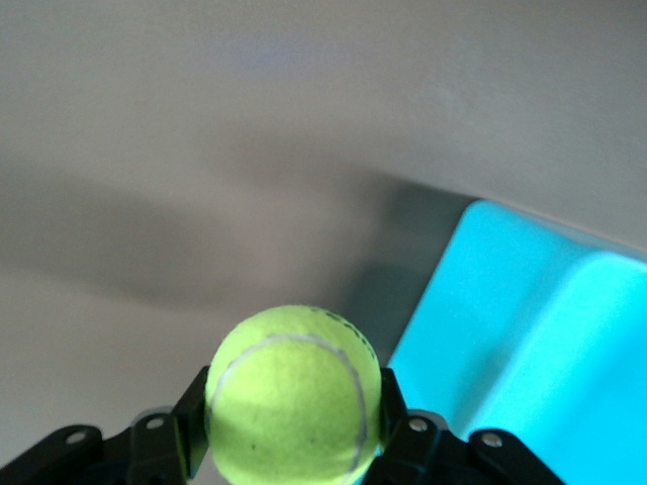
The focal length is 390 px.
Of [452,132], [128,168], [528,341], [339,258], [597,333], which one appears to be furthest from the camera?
[597,333]

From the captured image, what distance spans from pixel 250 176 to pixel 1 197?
0.12 m

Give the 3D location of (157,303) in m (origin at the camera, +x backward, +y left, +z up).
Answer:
(-0.227, 0.098, -0.035)

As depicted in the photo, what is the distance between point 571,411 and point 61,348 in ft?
1.31

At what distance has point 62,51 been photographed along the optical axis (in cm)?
16.9

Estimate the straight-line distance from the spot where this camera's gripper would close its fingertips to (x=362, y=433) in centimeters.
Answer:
4.6

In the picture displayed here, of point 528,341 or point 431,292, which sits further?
point 431,292

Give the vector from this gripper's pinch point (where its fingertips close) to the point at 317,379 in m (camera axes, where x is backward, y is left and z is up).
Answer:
(0.041, -0.008, 0.017)

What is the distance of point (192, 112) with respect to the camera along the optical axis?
18.8cm

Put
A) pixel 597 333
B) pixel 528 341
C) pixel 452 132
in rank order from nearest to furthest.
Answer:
pixel 528 341, pixel 452 132, pixel 597 333

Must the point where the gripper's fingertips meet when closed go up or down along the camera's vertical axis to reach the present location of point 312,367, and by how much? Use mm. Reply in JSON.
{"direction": "up", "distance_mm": 21}

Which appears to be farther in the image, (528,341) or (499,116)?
(499,116)

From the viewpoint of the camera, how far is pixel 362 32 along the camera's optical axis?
186mm

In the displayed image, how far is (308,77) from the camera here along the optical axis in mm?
190

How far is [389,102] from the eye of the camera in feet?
0.66

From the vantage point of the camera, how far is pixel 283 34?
181mm

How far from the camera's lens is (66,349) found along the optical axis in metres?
0.23

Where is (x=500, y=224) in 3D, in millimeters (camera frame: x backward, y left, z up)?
(-209, -94, 10)

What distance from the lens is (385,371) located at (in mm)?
149

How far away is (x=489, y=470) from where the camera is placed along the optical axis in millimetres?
95

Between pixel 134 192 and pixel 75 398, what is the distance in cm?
14.6

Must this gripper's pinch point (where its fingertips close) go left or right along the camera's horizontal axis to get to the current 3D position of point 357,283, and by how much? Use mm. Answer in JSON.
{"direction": "right", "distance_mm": 30}

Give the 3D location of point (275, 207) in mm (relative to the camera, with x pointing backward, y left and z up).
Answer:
(-215, 28, 20)

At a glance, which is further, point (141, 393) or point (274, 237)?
point (141, 393)

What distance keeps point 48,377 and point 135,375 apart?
50mm

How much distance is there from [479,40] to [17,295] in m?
0.28

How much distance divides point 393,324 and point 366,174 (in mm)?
107
